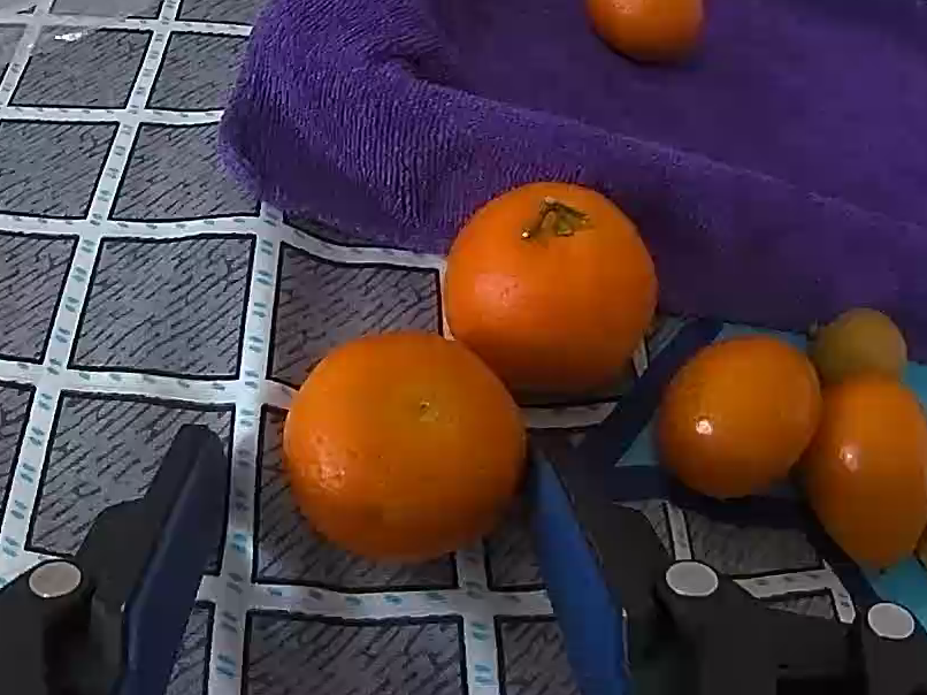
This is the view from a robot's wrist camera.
Can I get the width of the big orange seen at [405, 437]?
A. 13 millimetres
B. 37 millimetres
C. 22 millimetres
B
